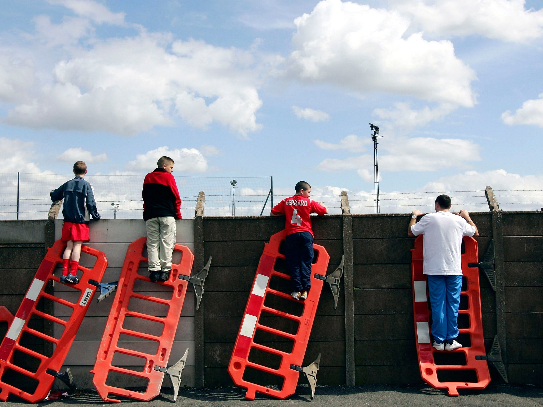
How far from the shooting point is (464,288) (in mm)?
5262

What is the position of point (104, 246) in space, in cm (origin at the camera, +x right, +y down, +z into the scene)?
(-214, 55, 538)

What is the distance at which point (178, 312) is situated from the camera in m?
5.06

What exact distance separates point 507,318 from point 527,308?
0.28 m

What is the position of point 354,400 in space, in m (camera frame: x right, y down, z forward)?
(0.93, 2.20, 4.68)

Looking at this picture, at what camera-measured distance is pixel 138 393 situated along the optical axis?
4.72 metres

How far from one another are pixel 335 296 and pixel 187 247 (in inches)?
76.0

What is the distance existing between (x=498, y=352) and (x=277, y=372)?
267 cm

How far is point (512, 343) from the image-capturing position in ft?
16.8

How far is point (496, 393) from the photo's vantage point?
4.80 meters

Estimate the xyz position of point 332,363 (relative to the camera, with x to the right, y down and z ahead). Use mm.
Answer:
(759, 1980, 5180)

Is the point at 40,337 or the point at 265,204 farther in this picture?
the point at 265,204

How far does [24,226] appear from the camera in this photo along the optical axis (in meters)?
5.47

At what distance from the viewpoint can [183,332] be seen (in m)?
5.24

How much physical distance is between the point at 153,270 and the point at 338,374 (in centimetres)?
260

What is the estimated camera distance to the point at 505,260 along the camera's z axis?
5.22 meters

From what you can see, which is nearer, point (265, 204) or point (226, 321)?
point (226, 321)

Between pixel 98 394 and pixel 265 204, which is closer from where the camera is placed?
pixel 98 394

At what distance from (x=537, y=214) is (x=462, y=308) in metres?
1.52

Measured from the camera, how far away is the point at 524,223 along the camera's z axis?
5246 mm

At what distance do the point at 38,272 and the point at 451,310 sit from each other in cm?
504
